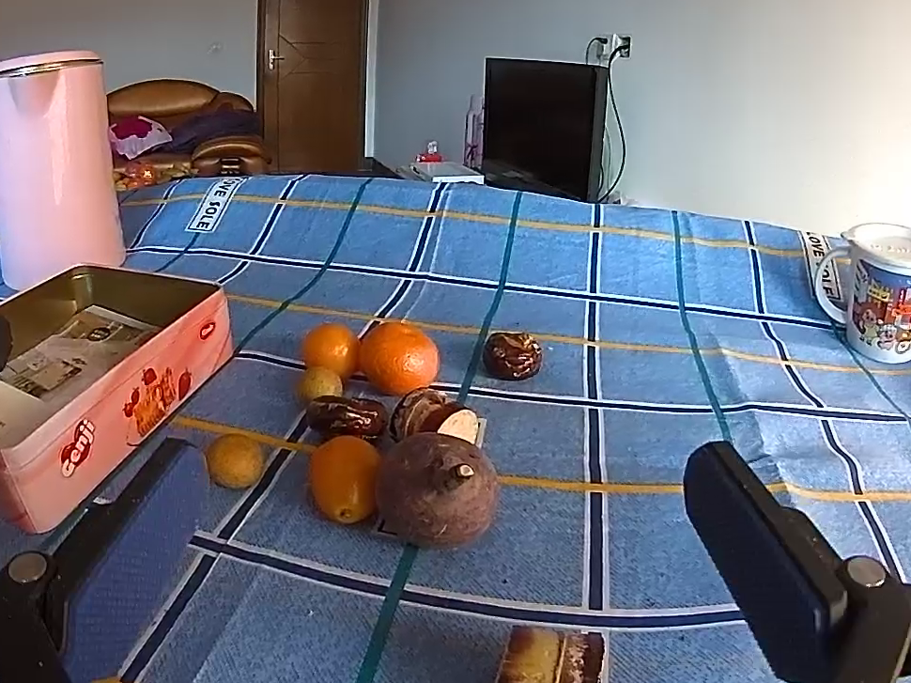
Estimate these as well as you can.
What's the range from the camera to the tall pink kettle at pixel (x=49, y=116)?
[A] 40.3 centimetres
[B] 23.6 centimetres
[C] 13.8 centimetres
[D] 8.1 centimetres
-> A
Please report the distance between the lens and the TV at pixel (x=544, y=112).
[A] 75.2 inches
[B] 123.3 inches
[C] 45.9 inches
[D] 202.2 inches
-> A
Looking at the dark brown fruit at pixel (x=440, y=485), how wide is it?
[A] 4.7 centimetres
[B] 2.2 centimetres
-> A
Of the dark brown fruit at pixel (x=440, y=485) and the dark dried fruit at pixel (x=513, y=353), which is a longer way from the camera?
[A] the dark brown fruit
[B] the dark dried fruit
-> B
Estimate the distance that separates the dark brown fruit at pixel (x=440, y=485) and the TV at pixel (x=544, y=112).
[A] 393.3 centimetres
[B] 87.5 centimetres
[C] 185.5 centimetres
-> C
